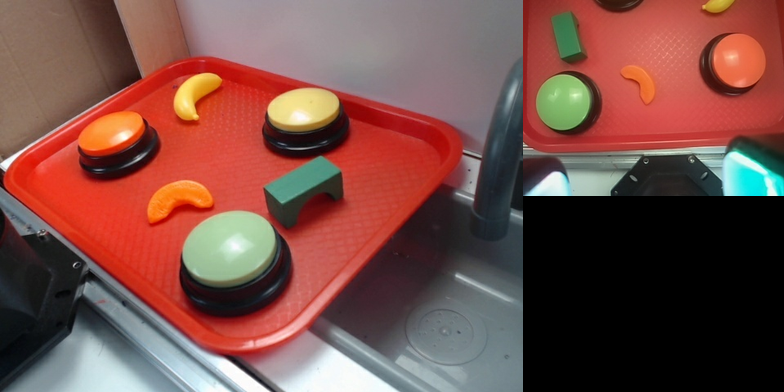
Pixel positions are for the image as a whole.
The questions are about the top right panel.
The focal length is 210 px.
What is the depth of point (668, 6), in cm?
30.4
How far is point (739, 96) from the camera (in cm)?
29.5
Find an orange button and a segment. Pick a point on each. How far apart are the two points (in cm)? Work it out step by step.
Orange button: at (736, 62), depth ≈ 26.4 cm
Segment: at (640, 82), depth ≈ 28.9 cm
Offset across the image ≈ 12.5 cm
Depth offset = 28.9 − 26.4 = 2.5 cm
Distance = √(offset across the image² + depth offset²) = √(12.5² + 2.5²) = 12.7 cm
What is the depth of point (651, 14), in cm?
30.2
